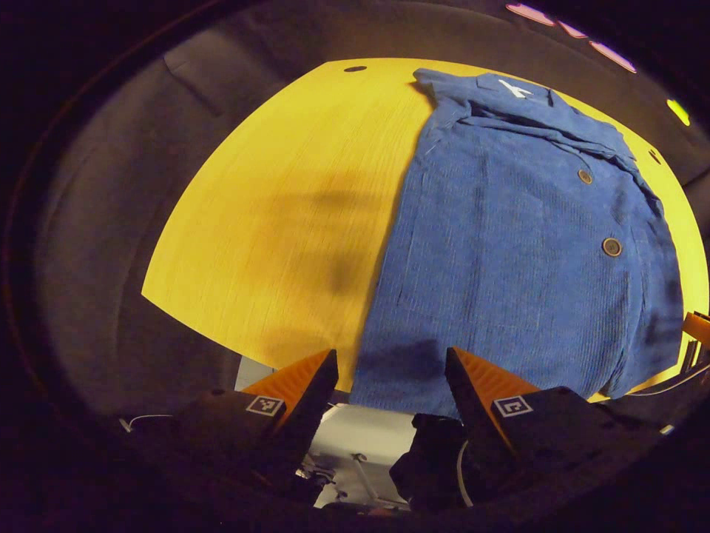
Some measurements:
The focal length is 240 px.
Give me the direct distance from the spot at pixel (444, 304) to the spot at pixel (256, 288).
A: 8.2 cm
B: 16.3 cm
B
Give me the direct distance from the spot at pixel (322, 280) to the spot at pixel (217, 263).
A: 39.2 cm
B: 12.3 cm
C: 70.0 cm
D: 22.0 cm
B
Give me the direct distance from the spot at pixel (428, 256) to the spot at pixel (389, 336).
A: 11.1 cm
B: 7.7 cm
B
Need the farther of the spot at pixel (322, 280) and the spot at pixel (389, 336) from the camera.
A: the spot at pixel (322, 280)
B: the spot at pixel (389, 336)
A
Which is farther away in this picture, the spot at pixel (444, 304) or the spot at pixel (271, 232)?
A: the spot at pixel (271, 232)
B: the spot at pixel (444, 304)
A
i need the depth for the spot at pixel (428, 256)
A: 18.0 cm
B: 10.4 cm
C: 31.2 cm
A
